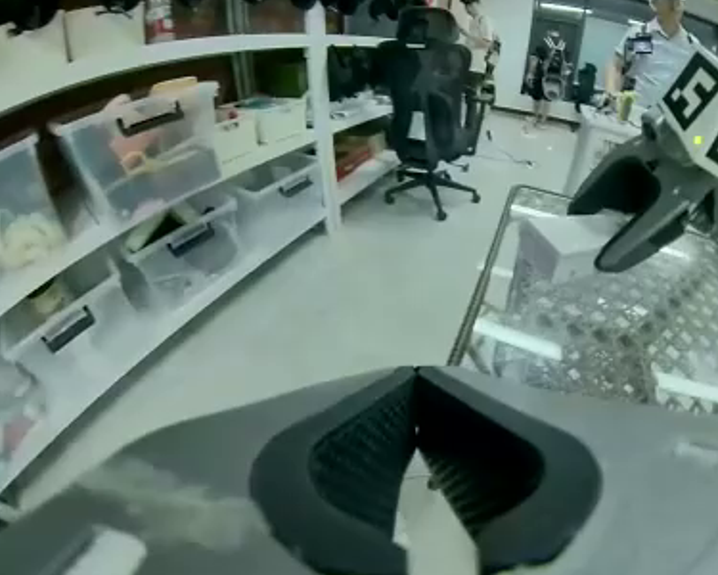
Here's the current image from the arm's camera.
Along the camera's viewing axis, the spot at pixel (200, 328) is 1.21 metres out.
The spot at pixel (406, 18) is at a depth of 0.99 metres.
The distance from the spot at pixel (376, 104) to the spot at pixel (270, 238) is 1.09 metres.
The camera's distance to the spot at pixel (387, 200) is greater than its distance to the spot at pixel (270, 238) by 0.55 metres.
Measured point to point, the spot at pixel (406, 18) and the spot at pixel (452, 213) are 1.16 metres apart.
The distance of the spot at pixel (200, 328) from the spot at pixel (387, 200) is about 1.31 metres.
